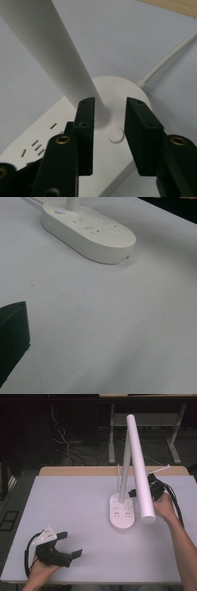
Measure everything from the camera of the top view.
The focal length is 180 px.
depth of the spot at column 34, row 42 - 0.082 m
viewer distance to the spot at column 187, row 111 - 0.181 m
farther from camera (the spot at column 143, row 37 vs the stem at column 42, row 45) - The spot at column 143, row 37
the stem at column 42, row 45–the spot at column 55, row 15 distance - 0.016 m
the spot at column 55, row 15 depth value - 0.075 m
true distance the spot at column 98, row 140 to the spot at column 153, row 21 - 0.191 m
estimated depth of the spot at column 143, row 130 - 0.074 m
